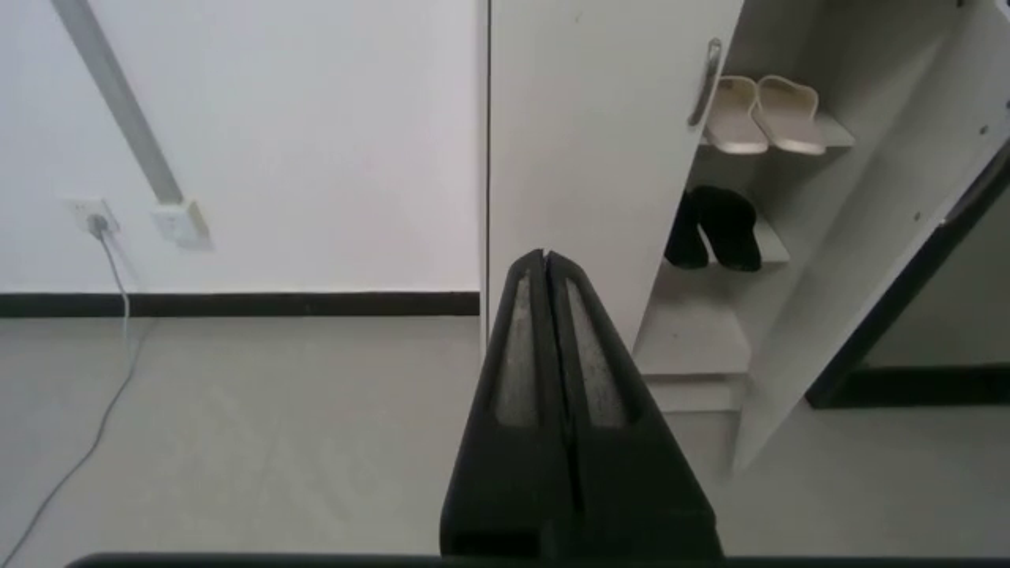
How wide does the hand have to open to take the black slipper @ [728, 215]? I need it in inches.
4 inches
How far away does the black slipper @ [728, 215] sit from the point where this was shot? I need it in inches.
38 inches
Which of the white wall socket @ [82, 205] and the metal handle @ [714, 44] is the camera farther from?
The white wall socket
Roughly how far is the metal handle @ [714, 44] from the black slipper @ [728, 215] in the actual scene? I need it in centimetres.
47 centimetres
